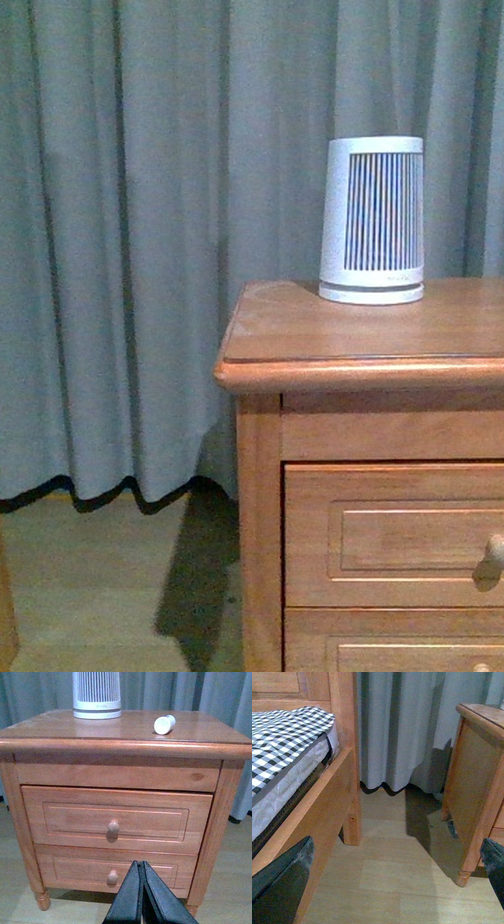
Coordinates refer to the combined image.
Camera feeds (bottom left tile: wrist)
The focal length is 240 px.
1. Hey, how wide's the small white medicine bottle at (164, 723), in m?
0.030 m
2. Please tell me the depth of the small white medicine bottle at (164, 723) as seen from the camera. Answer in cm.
42.6 cm
